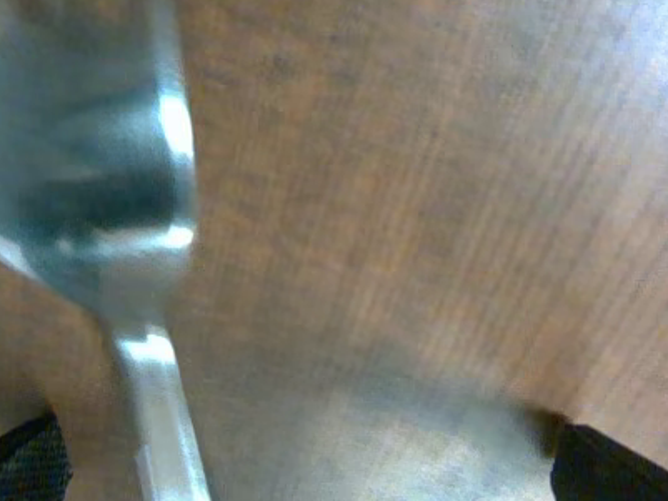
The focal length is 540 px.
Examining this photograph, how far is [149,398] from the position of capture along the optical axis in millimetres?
91

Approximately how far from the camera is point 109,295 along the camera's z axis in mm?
82

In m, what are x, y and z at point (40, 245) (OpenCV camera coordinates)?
(-0.044, -0.001, 0.078)

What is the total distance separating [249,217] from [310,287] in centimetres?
1.5

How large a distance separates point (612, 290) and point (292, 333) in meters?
0.051

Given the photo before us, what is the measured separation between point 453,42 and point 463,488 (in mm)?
80

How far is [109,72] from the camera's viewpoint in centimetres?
6.8

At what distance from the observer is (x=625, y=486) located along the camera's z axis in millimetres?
76

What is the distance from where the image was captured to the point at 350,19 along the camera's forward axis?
2.65 inches

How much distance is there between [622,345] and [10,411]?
10.5cm

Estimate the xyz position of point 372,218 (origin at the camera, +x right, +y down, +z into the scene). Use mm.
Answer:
(5, -5, 79)

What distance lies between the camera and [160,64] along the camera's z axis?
2.68 inches

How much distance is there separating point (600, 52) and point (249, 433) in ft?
0.263

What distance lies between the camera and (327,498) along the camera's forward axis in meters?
0.104

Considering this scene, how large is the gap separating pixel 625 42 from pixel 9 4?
77 millimetres

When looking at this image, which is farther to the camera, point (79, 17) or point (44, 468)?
point (44, 468)

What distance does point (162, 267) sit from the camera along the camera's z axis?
0.264 feet

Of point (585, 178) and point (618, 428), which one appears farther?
point (618, 428)

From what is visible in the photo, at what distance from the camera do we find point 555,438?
9.9 centimetres

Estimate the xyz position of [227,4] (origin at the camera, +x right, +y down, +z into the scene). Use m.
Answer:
(-0.013, -0.030, 0.066)
